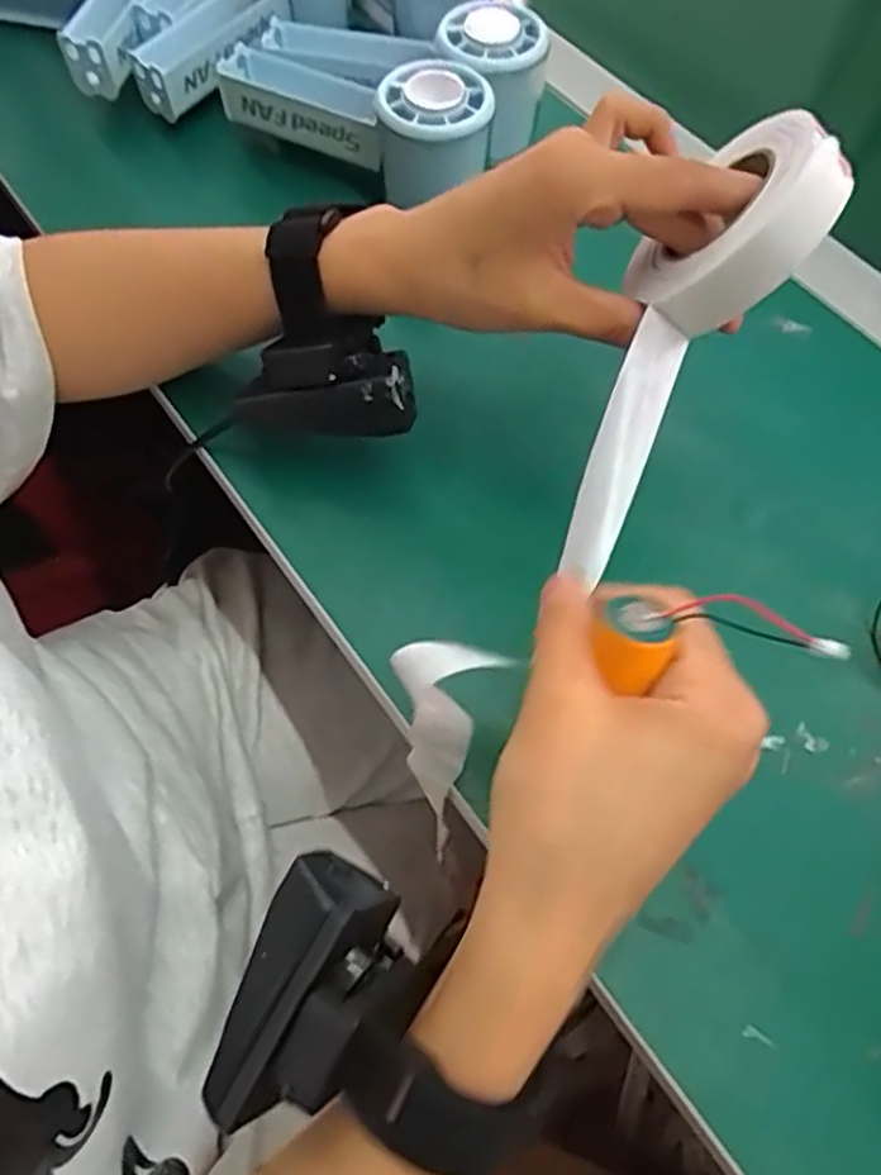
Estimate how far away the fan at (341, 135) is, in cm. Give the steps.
Edge pixels: (224, 112), (490, 132)
Real size ≈ 13.8 cm
Size in the image = √((490 − 224)² + (132 − 112)²) = 267 px
Focal length ≈ 790 px
Depth = focal length × real size ÷ size in the image = 790 × 13.8 ÷ 267 = 40.8 cm
